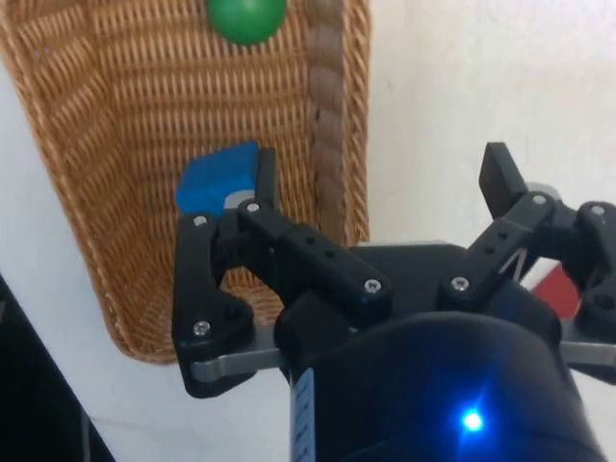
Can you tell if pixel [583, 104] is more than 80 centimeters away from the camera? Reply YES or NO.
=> NO.
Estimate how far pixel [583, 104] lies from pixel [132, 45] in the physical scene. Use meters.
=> 0.289
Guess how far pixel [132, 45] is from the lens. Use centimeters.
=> 35.3
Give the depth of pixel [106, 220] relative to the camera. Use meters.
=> 0.389
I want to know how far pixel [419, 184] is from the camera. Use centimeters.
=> 42.6
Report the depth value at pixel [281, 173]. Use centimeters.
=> 40.4
